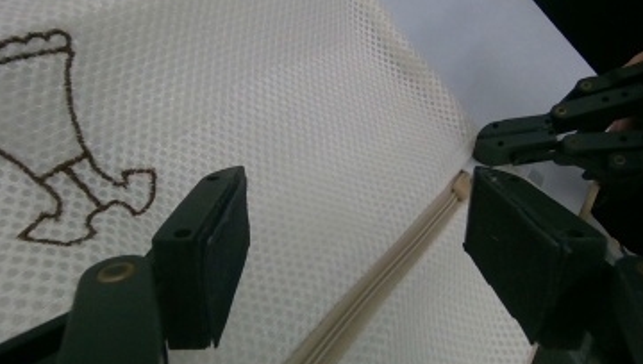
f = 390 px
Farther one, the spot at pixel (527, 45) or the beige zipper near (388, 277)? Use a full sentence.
Out of the spot at pixel (527, 45) and the beige zipper near (388, 277), the one further from the camera is the spot at pixel (527, 45).
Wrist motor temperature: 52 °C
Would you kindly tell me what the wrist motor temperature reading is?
The wrist motor temperature reads 52 °C.
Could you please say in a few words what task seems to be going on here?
Working a zipper on a mesh bag
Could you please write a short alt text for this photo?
Black gripper fingers reach over white mesh fabric with a stitched outline drawing on it.
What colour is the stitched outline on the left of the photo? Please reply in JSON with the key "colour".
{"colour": "brown"}
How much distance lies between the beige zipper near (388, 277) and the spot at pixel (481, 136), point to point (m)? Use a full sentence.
A string stretched from the beige zipper near (388, 277) to the spot at pixel (481, 136) would measure 0.102 meters.
